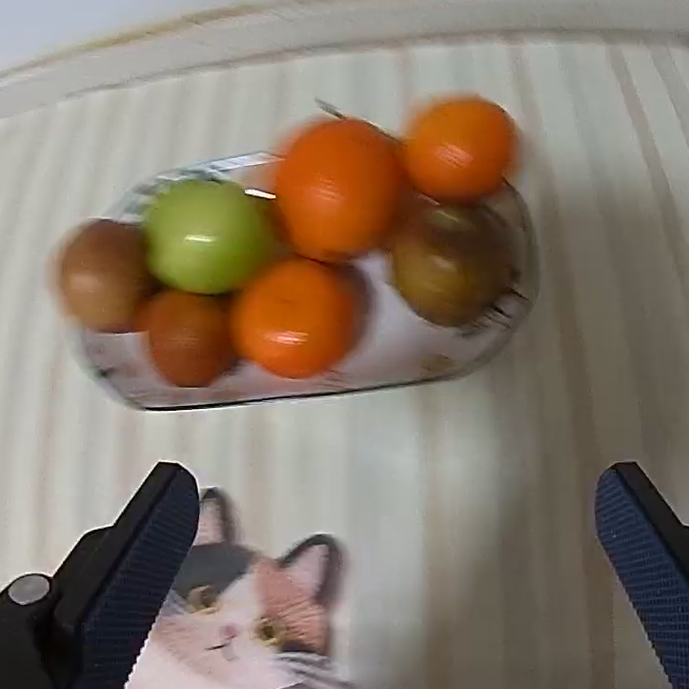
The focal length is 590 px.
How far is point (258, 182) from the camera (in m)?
0.355
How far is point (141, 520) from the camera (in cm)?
8.9
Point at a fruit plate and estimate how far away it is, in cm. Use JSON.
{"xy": [484, 346], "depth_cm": 29.7}
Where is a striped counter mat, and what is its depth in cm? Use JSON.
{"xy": [581, 195], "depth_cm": 35.7}
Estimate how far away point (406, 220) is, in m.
0.292
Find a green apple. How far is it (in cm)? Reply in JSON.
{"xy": [204, 233], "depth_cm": 26.6}
